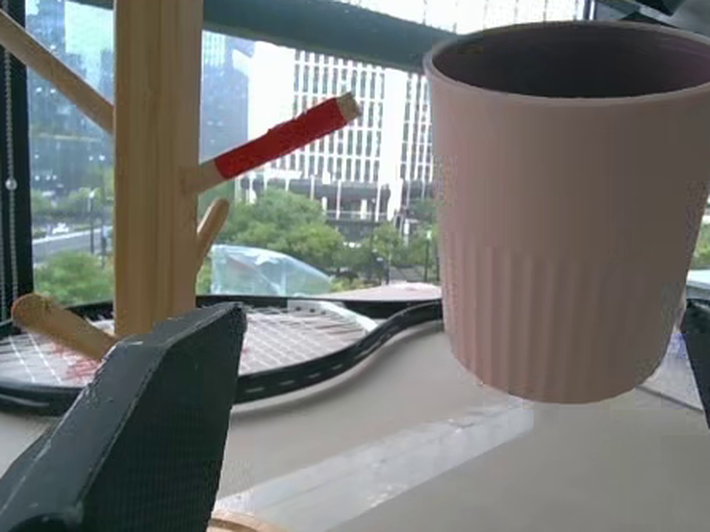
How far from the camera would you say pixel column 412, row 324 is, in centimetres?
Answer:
Maybe 70.3 centimeters.
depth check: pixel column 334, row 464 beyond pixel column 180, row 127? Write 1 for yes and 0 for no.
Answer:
1
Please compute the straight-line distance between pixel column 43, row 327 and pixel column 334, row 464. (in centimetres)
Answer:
Close to 25.5 centimeters.
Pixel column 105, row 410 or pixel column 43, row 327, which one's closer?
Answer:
I'd say pixel column 105, row 410.
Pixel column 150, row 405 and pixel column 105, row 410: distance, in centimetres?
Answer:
It's about 0.4 centimeters.
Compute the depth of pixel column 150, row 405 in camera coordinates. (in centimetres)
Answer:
Close to 6.9 centimeters.
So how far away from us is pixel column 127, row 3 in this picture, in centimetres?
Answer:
Somewhere near 19.9 centimeters.
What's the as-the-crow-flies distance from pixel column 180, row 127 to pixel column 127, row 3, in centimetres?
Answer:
roughly 3.9 centimeters
